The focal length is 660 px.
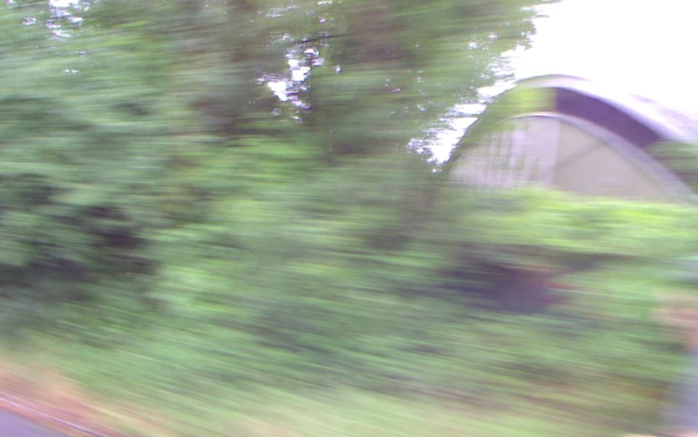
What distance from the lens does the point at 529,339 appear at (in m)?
5.73

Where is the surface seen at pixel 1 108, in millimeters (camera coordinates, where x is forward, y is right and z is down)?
(7429, -3554, -1056)

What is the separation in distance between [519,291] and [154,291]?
12.7 feet

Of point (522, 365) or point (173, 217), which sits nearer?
point (522, 365)

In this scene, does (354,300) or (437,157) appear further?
(437,157)

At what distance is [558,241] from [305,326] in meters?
3.54

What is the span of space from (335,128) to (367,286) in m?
3.50

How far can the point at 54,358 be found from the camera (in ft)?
20.9

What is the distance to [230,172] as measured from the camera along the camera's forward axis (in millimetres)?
8296

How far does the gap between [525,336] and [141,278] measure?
14.9 feet

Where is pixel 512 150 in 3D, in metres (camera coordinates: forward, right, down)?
(6.38, 1.60, -0.64)

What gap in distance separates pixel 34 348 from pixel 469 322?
14.7 ft

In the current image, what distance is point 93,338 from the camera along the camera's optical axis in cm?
657

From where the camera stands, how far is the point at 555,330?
587 cm

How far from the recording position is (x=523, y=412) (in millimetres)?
5156

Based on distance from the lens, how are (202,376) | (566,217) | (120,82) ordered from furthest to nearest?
(566,217), (120,82), (202,376)

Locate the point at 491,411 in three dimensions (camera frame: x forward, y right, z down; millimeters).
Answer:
(5232, 1185, 1533)

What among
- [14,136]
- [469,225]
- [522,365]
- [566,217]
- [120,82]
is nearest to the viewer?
[522,365]

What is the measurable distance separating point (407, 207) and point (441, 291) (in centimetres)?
130

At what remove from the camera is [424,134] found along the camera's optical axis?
6.02m

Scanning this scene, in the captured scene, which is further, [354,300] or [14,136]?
[14,136]

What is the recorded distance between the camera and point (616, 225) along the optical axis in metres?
8.92

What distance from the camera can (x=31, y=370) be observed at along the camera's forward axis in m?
6.24
